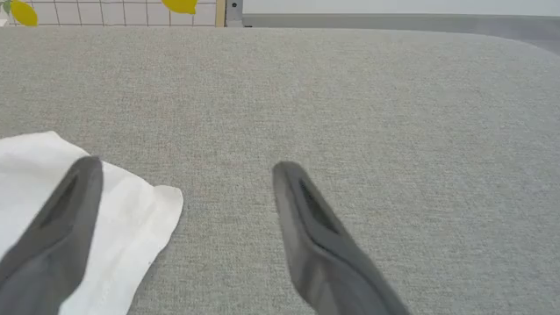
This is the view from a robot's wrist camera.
**Question:** In this picture, how far from the camera is the point at (117, 110)?
**Answer:** Approx. 27.7 cm

**Question:** camera to the point at (519, 29) distance pls
**Answer:** Approx. 125.4 cm

**Question:** depth from camera for the point at (527, 211)
**Answer:** Approx. 27.9 cm

